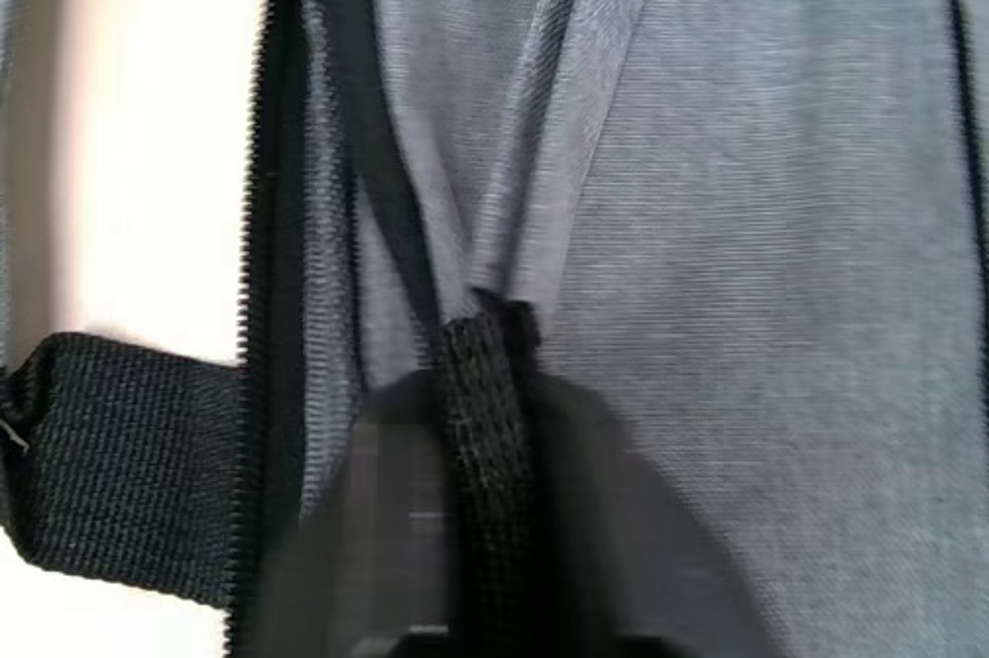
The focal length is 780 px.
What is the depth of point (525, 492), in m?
0.07
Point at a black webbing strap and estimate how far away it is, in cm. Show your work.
Pixel: (97, 452)
Endpoints: (58, 571), (109, 341)
Apparent size = sqrt((109 - 58)**2 + (571 - 341)**2) = 236 px
True size ~ 3.6 cm
Distance = focal length * true size / apparent size = 780 * 3.6 / 236 = 11.9 cm
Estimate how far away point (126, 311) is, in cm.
12.7
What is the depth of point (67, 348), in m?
0.11
